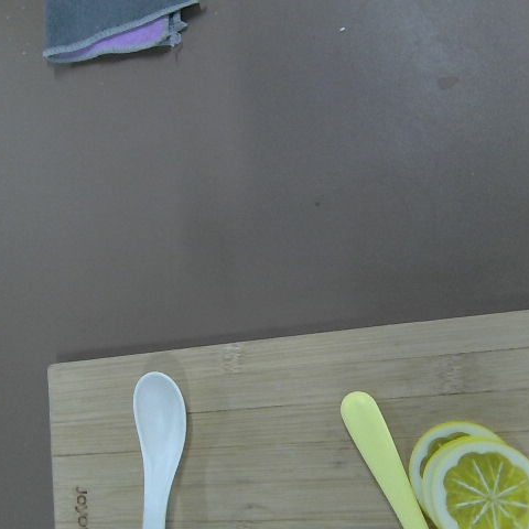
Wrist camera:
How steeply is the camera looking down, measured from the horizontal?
Approximately 72°.
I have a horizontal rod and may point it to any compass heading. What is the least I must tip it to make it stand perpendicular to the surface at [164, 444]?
Approximately 87°.
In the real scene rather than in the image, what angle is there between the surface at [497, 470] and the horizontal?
Approximately 1°.
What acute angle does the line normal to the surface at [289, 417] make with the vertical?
Approximately 1°.
